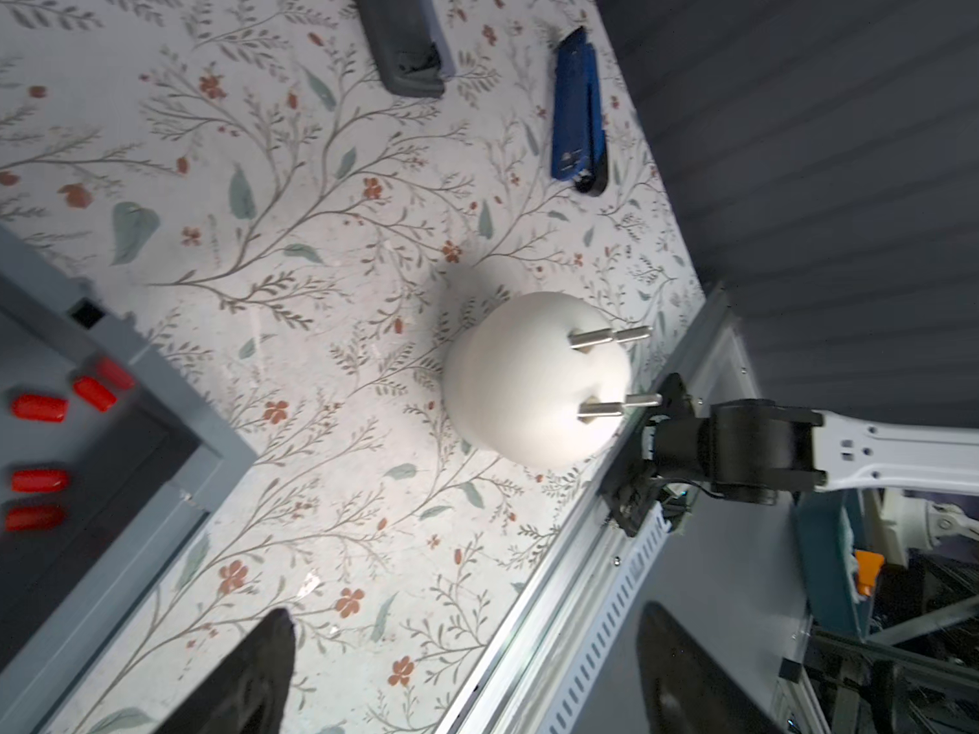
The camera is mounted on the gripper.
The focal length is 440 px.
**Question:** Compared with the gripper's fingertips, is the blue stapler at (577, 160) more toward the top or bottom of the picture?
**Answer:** Top.

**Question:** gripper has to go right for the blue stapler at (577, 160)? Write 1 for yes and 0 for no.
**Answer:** 1

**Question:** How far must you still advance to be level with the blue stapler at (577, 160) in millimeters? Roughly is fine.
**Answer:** 405 mm.

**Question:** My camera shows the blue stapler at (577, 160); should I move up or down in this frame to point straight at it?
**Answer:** Up.

